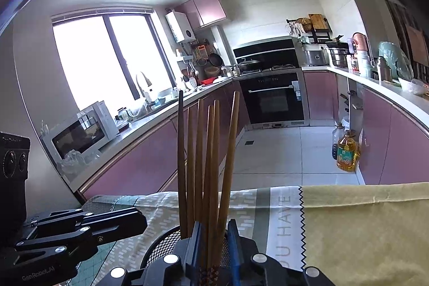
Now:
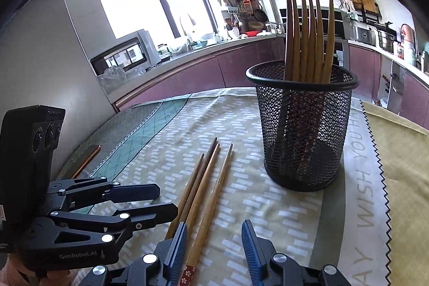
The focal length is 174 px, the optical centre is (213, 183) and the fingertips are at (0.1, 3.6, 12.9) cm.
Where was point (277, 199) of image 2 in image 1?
out of view
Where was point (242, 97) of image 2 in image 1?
[177, 210]
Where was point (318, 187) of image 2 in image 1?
out of view
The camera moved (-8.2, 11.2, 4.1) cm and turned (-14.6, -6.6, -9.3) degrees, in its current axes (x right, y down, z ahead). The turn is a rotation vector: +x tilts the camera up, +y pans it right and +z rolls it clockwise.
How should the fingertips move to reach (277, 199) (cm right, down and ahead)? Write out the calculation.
In image 1: out of view, so can't triangulate
Depth ≈ 14.4 cm
Right of the camera ≈ 5.5 cm
Down from the camera ≈ 1.4 cm
Offset = (right, down, depth) − fingertips = (5.5, 1.4, 14.4) − (0.1, 3.6, 12.9) = (5.4, -2.2, 1.5) cm
If I closed now, would that point be between the fingertips? no
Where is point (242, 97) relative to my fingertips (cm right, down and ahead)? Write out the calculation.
In image 1: (177, 210)
Lens distortion: too large to triangulate
Depth ≈ 28.2 cm
Right of the camera ≈ 5.1 cm
Down from the camera ≈ -15.4 cm
Offset = (right, down, depth) − fingertips = (5.1, -15.4, 28.2) − (0.1, 3.6, 12.9) = (5.0, -19.0, 15.3) cm
If I closed now, would that point be between the fingertips? no
